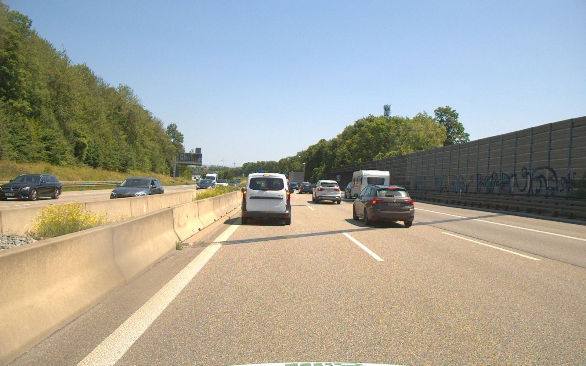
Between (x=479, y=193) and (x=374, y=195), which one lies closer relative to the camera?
(x=374, y=195)

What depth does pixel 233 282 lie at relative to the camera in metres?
7.41

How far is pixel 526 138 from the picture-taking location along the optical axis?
30827 mm

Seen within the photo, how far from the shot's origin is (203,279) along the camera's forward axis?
7.63 meters

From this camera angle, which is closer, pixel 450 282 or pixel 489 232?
pixel 450 282

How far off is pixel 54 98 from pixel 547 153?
68287mm

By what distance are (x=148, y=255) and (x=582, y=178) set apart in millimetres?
23766

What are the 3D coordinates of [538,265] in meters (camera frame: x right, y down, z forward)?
(4.62, 1.57, 9.46)

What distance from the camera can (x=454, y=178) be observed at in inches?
1688

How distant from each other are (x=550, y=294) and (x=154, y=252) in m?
6.46

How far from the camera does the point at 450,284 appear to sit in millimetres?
7630

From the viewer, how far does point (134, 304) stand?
6.04m

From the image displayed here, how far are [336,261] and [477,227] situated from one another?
35.1ft

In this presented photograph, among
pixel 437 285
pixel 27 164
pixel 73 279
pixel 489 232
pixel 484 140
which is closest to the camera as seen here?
pixel 73 279

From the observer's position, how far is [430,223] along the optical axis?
2007 cm

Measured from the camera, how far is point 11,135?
175 feet

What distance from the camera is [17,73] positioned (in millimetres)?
56969

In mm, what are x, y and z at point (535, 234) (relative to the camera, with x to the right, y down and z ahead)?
(7651, 1667, 15869)

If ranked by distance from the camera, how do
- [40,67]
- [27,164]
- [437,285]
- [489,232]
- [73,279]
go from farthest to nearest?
1. [40,67]
2. [27,164]
3. [489,232]
4. [437,285]
5. [73,279]

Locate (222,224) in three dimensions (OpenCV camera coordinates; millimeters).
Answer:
(-2614, 1479, 16987)

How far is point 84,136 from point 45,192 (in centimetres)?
4933

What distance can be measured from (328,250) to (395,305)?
5030 mm

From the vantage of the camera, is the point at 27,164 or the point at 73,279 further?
the point at 27,164
